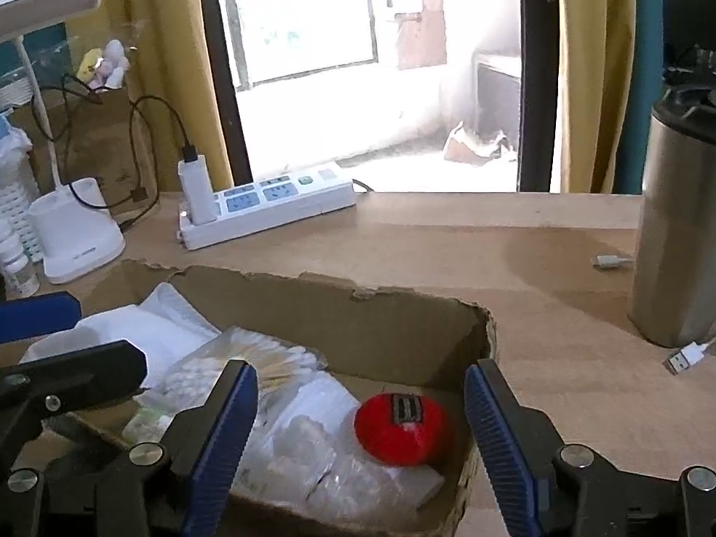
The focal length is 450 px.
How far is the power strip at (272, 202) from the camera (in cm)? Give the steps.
Physical size ≈ 18.6 cm
Edge pixels: (180, 228), (351, 180)
Size in the image = sqrt((351 - 180)^2 + (228 - 180)^2) = 178 px
Distance from the camera = focal length * physical size / size in the image = 450 * 18.6 / 178 = 47.0 cm
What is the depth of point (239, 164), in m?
0.808
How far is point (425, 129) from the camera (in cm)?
258.6
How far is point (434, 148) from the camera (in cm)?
254.2
